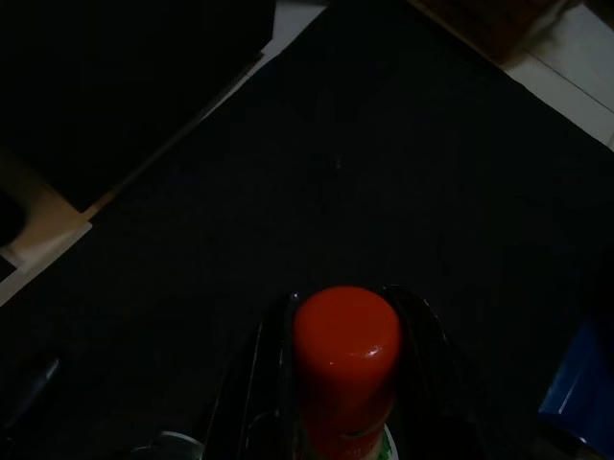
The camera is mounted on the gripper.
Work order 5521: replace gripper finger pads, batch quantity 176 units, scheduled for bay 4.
Query: For my depth test, please say which of the spot at (360, 127) and the spot at (563, 70) is the farther object.
Result: the spot at (563, 70)
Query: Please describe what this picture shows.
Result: In a dimly lit scene viewed from above, a gripper's dark fingers are on either side of an object with a rounded red top, over a dark surface with a blue object at the right edge.
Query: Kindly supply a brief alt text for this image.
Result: Red-topped object between dark gripper fingers
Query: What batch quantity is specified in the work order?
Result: 176 units
